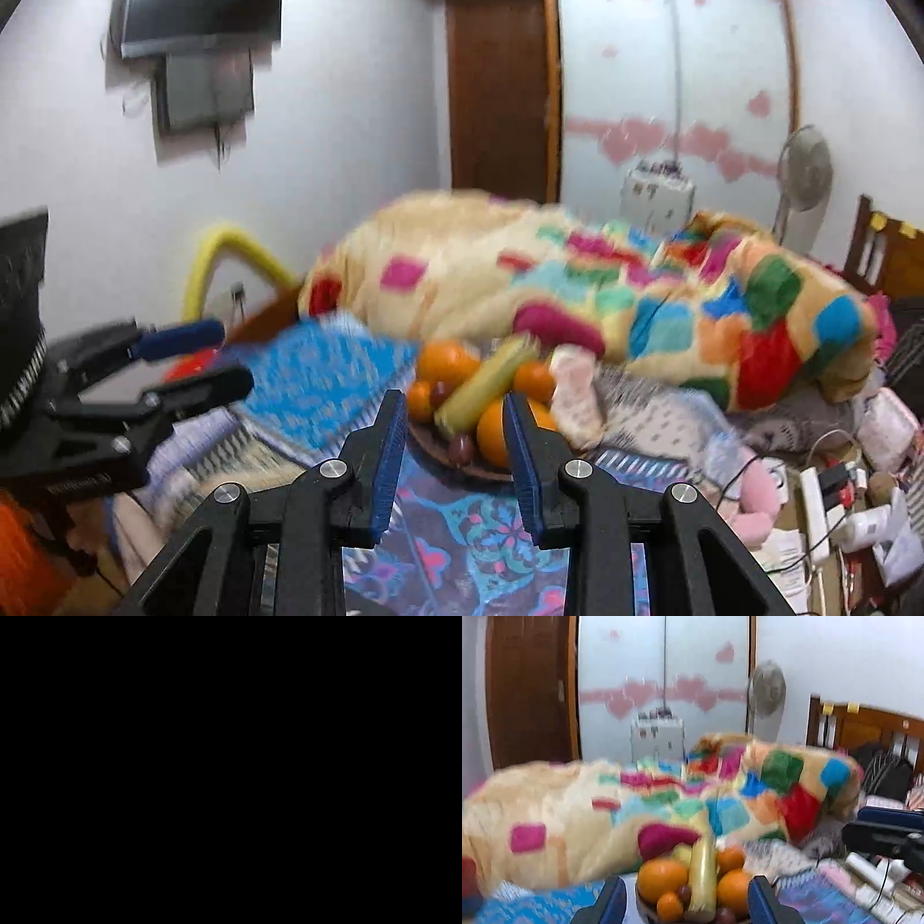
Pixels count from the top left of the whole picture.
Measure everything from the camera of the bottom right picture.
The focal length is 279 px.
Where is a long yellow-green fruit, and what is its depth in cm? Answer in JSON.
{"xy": [703, 877], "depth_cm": 32.8}
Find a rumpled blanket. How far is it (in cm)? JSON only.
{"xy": [579, 819], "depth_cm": 63.5}
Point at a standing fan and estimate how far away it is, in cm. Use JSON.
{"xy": [767, 689], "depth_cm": 176.7}
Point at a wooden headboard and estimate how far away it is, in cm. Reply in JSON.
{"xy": [913, 742], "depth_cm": 102.0}
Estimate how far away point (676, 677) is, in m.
2.04
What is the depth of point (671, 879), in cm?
32.9
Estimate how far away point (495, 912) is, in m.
0.32
